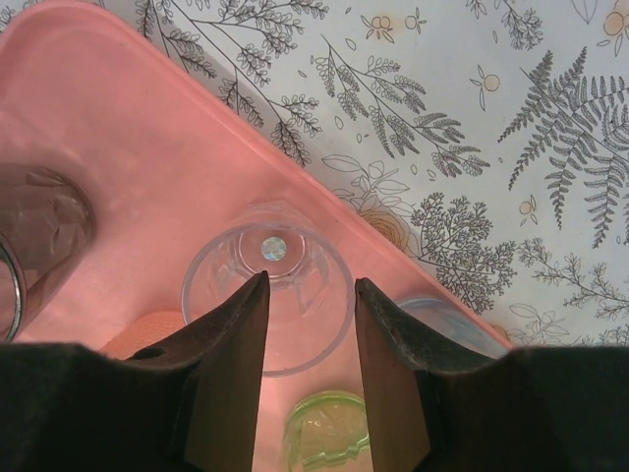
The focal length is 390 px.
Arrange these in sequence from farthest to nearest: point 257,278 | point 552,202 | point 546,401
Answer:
point 552,202
point 257,278
point 546,401

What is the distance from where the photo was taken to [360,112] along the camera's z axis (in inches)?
7.72

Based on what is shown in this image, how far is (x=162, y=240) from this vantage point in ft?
0.668

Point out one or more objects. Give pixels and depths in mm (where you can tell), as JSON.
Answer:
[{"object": "tray", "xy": [118, 147], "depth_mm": 187}, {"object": "clear glass", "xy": [269, 248]}, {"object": "green glass", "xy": [329, 433]}, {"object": "blue-grey glass", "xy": [447, 325]}]

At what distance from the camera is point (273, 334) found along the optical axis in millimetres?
226

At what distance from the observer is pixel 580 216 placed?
8.92 inches

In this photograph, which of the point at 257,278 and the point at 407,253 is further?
the point at 407,253

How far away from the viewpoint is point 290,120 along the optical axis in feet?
0.637

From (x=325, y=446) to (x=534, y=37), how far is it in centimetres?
26.7

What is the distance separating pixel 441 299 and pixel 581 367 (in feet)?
0.649

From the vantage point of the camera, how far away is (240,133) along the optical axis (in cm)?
19.0

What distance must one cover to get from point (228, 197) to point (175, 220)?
0.030 meters

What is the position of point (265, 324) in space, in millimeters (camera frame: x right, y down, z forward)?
(-18, 32, 137)

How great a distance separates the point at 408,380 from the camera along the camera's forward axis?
62 millimetres

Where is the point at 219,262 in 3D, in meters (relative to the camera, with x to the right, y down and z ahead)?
(-0.052, 0.015, 0.207)

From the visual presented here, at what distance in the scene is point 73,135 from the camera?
18.3 cm

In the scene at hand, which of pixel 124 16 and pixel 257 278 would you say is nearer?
pixel 257 278

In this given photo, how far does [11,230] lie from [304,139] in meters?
0.127
